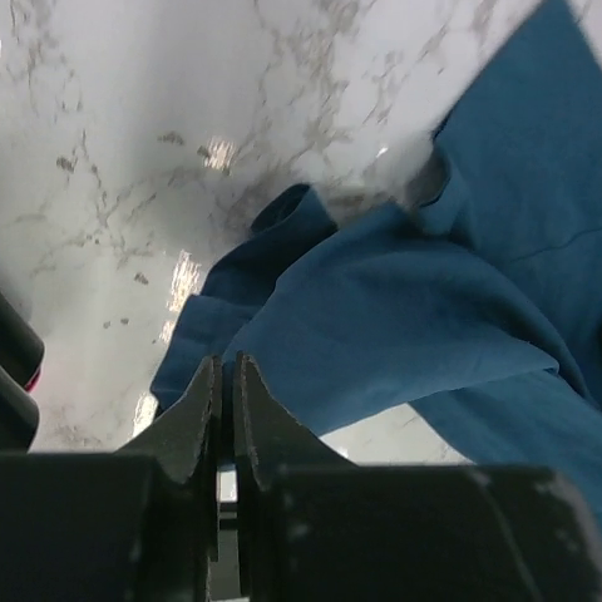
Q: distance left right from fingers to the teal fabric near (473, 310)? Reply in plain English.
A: 0.160 metres to the right, roughly.
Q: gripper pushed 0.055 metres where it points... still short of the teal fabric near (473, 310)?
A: Yes.
